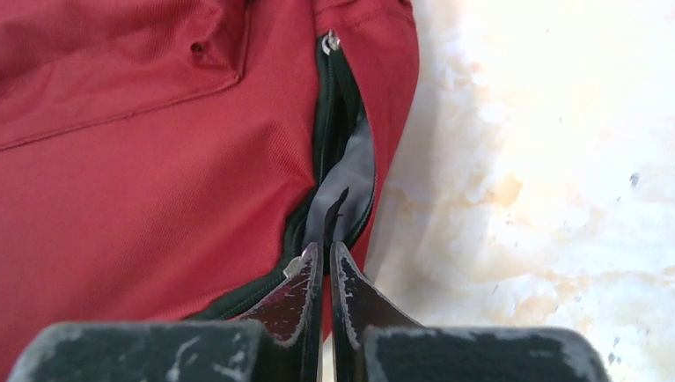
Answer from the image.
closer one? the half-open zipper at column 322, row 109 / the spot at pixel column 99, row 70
half-open zipper at column 322, row 109
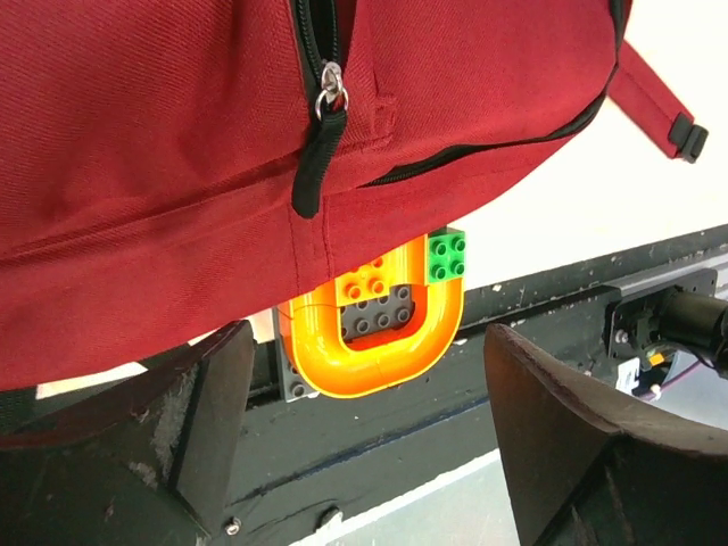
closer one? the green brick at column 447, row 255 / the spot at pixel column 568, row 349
green brick at column 447, row 255
